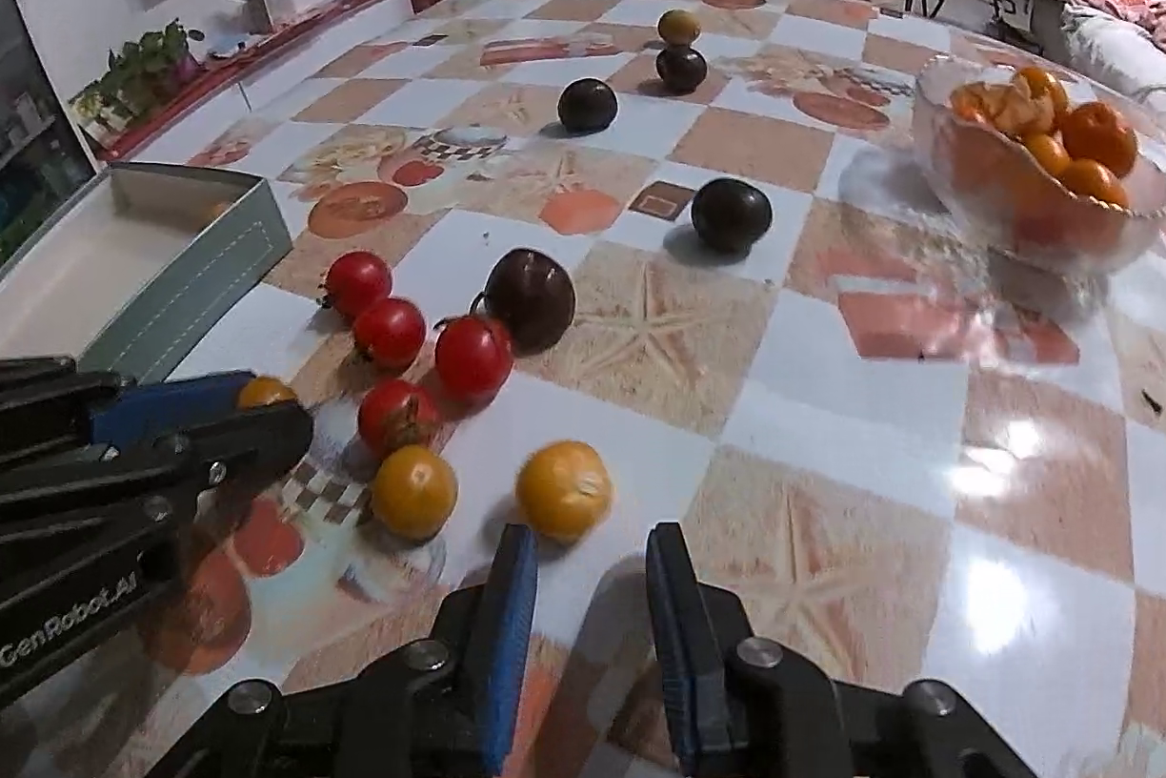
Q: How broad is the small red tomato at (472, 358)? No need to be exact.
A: 0.02 m
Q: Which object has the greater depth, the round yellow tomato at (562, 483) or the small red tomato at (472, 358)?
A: The small red tomato
